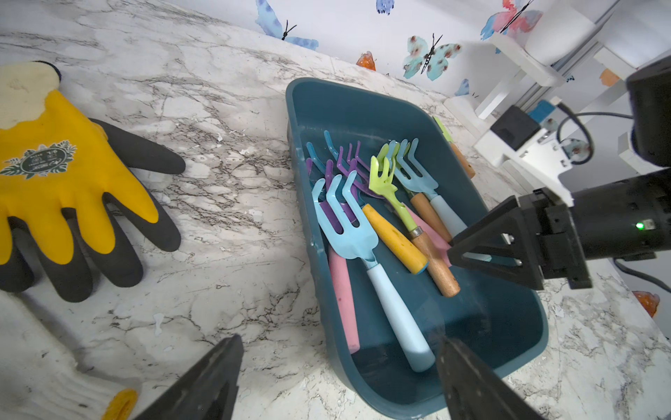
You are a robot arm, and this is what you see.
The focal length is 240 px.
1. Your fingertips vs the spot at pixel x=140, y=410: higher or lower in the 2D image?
Higher
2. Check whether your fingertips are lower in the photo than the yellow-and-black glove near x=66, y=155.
Yes
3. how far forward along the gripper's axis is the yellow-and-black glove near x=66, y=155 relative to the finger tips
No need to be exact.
5 inches
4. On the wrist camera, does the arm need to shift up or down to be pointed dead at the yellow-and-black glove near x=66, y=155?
Up
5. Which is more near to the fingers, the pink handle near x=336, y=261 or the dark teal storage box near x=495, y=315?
The pink handle
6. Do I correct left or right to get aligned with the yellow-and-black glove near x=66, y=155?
Left
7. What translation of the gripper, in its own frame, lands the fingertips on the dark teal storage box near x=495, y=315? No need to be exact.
Right: 8 inches / down: 6 inches / forward: 6 inches
